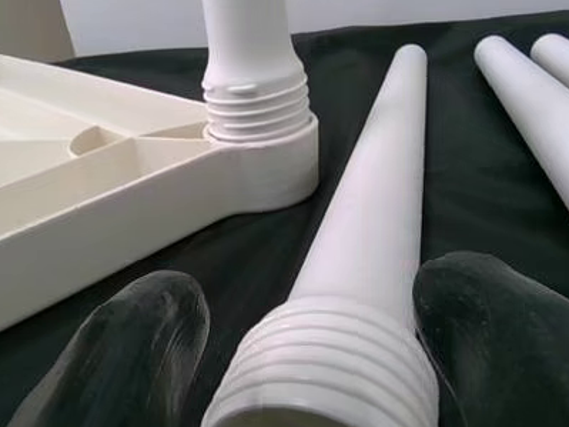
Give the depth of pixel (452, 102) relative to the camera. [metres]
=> Roughly 0.373 metres
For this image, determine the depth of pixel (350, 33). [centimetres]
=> Roughly 54.3 centimetres
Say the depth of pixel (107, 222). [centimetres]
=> Roughly 20.8 centimetres
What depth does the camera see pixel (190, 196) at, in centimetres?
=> Roughly 23.6 centimetres
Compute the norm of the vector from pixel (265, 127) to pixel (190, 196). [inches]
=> Roughly 1.8 inches
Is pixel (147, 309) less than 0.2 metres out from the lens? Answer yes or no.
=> Yes
